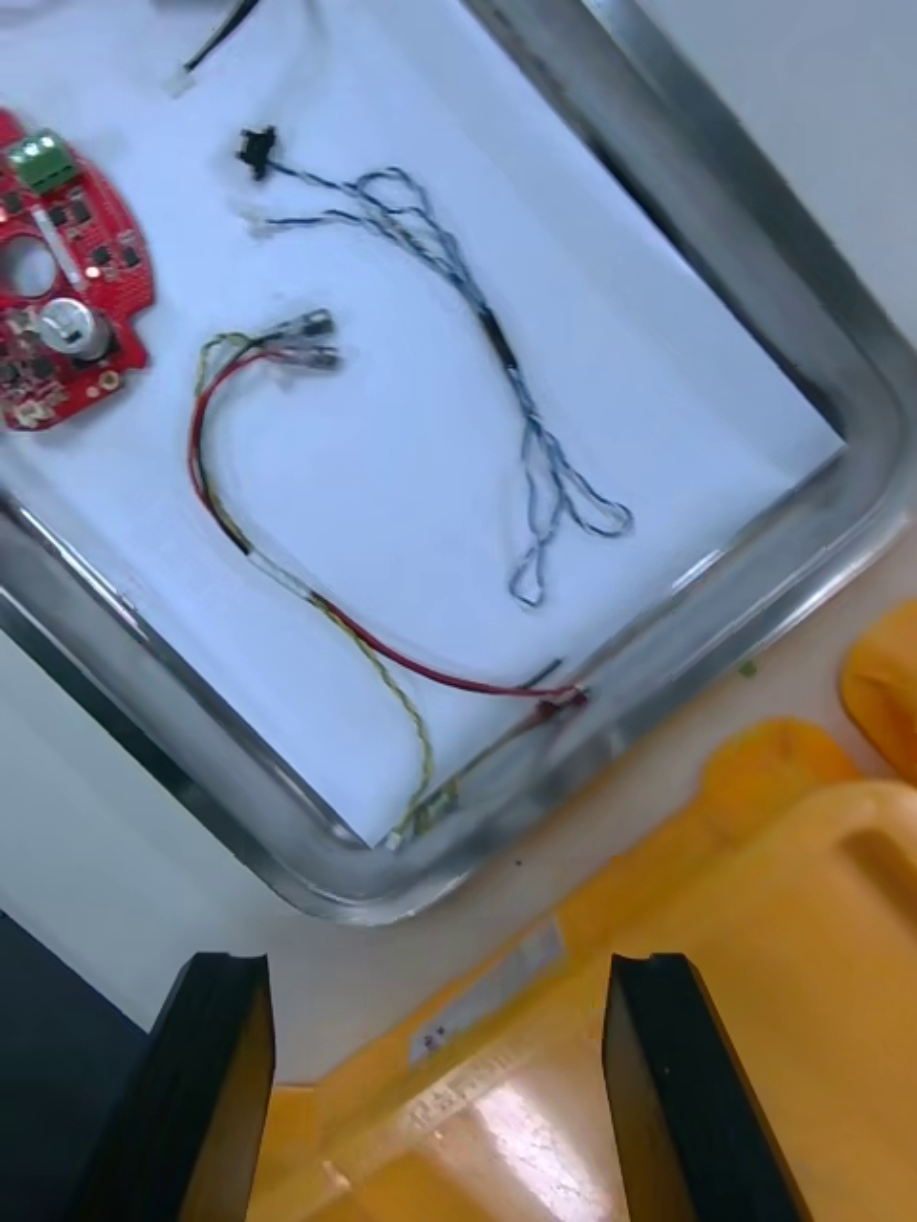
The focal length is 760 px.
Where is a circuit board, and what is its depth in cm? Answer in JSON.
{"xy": [77, 337], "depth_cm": 22.6}
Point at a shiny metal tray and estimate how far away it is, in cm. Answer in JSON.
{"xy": [616, 79], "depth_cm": 20.2}
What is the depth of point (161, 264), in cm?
24.0
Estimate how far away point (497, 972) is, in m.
0.269
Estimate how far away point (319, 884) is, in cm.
25.9
